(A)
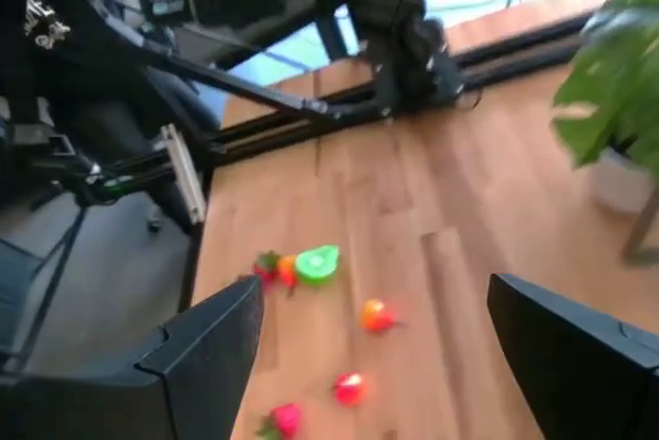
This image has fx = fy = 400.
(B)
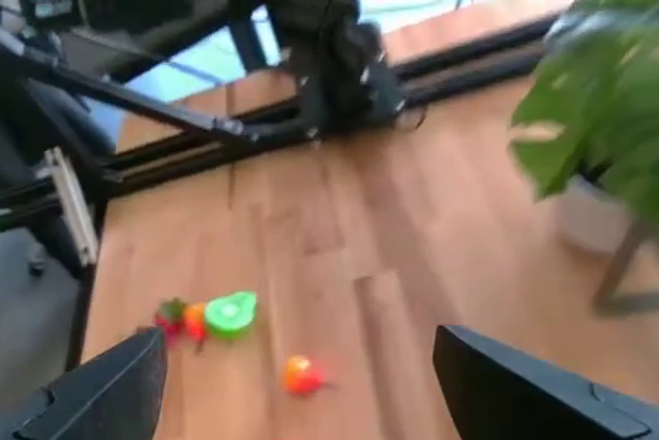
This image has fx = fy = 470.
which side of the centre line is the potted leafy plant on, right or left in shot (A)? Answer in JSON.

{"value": "right"}

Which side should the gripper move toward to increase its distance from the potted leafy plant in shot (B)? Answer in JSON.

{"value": "left"}

